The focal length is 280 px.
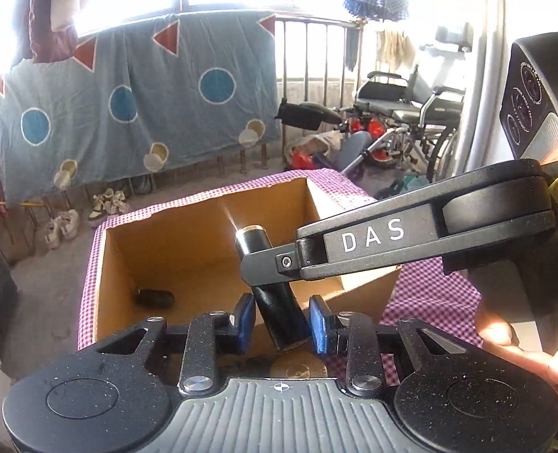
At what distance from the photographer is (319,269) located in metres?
0.104

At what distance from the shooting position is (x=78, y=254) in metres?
1.116

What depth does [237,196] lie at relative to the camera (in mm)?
386

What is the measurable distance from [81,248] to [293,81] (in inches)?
58.75

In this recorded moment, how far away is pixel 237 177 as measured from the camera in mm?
1678

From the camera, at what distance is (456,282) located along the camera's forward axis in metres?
0.360

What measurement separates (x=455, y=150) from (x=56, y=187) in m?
2.036

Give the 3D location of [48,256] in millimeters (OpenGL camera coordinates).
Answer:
(-1171, -143, -1097)

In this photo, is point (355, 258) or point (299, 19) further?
point (299, 19)

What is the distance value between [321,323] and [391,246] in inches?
1.64

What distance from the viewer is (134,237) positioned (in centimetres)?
35.1

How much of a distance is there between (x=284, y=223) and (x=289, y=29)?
4.760 ft

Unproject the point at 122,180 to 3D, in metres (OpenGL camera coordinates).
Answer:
(-0.883, 0.266, -1.428)

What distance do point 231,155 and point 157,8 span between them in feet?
3.425

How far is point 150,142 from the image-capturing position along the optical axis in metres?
1.379

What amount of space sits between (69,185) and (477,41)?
6.728ft

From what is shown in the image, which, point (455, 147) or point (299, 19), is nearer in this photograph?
point (455, 147)

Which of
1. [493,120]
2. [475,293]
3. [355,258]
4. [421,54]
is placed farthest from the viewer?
[421,54]

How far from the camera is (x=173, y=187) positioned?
1595 mm

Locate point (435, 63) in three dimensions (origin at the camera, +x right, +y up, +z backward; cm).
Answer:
(87.1, 92.4, -123.8)

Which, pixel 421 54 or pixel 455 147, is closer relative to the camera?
pixel 455 147

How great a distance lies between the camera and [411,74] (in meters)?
1.388

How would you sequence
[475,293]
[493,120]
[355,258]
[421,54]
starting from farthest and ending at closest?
[421,54] → [493,120] → [475,293] → [355,258]
